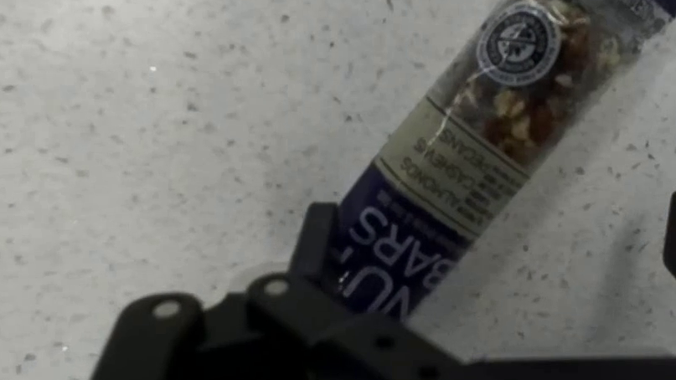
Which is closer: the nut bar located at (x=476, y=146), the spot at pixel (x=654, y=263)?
The nut bar located at (x=476, y=146).
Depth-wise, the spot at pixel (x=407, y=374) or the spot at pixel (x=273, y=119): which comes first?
The spot at pixel (x=407, y=374).
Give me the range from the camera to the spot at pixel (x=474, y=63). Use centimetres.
14.6 centimeters.
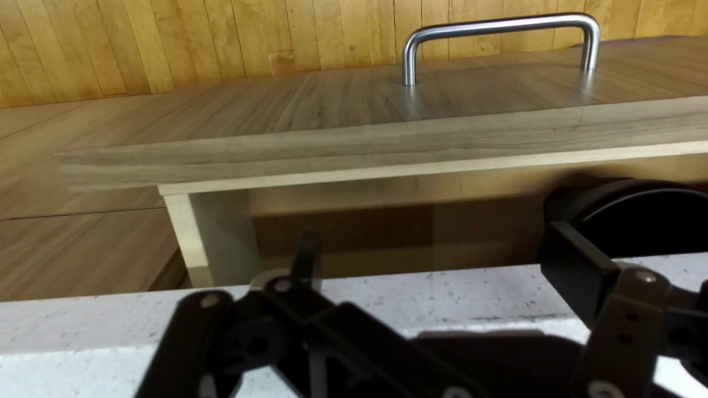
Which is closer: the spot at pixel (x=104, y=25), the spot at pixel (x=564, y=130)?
The spot at pixel (x=564, y=130).
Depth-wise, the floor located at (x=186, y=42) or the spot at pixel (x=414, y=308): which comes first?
The spot at pixel (x=414, y=308).
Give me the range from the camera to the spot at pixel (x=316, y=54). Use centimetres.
92.6 centimeters.
